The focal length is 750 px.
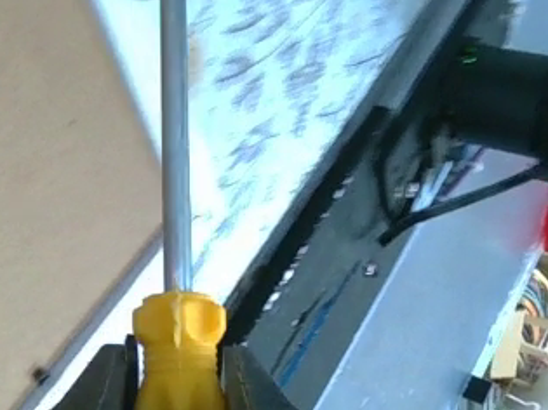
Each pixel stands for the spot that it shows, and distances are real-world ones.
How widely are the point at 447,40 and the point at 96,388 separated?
412 millimetres

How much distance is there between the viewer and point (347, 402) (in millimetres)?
521

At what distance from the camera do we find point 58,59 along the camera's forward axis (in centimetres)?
19.0

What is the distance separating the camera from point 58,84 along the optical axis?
19.2 centimetres

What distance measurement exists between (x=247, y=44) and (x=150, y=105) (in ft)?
0.298

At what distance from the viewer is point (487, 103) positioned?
473 millimetres

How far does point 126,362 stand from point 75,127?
0.095 metres

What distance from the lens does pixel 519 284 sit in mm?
968

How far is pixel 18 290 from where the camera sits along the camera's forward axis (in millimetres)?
198

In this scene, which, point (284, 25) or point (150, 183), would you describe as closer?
point (150, 183)

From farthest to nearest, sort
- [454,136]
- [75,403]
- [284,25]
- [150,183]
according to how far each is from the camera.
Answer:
[454,136], [284,25], [150,183], [75,403]

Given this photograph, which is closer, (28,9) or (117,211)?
(28,9)

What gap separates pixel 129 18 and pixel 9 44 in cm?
4.0

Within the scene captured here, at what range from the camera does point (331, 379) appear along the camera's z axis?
0.479m

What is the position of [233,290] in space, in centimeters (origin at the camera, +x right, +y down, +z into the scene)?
(-2.0, 4.1, 34.9)

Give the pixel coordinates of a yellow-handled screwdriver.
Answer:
[176, 110]

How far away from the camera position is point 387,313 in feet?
1.780

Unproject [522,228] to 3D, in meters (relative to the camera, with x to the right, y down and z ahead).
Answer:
(0.276, 0.028, 0.875)
